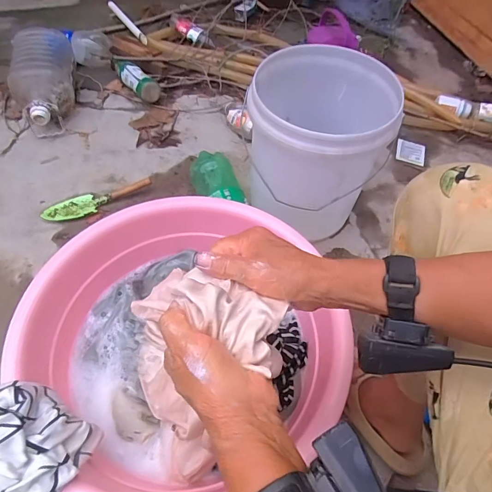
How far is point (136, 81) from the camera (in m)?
1.12
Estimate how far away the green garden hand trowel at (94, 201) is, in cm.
90.9
